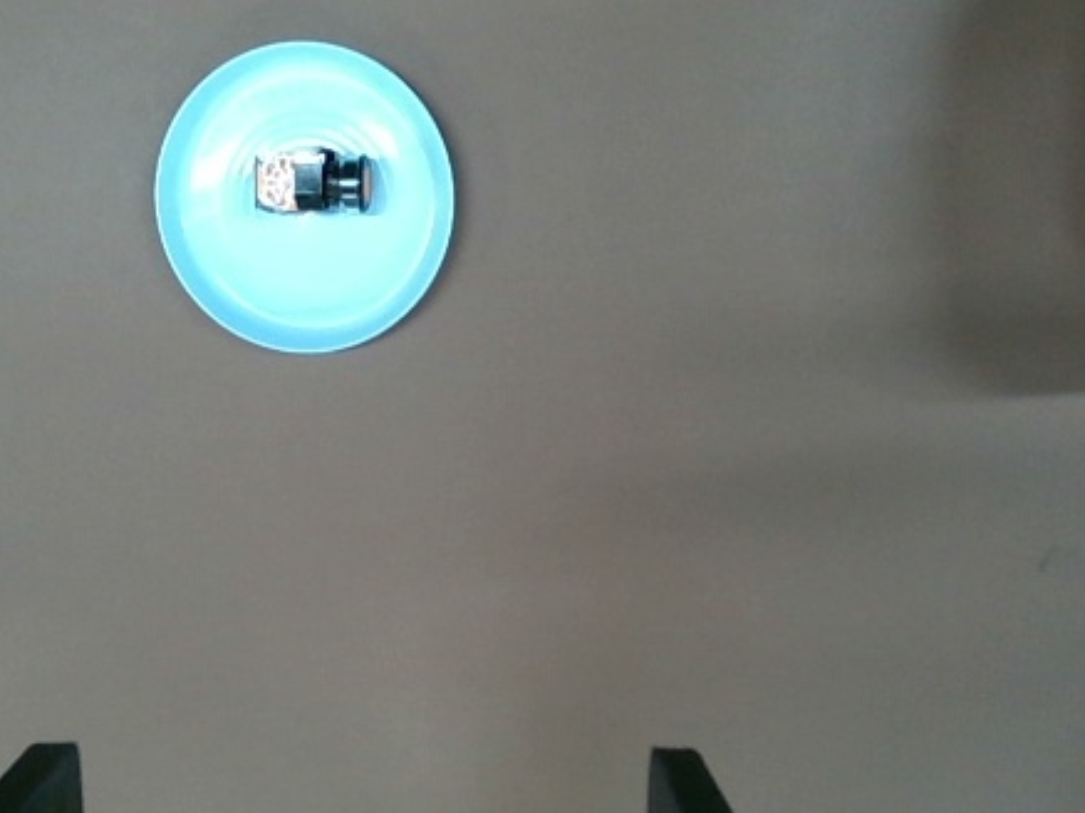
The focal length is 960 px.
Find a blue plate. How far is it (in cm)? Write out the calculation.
Position in the image: (323, 278)
Edges: (303, 43), (303, 350)
Span in pixels = 350 - 43 = 307 px
True span ≈ 18.4 cm
Depth = focal length · true span / span in pixels = 960 · 18.4 / 307 = 57.5 cm
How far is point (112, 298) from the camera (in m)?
0.628
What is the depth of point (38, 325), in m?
0.637
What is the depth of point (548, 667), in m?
0.661
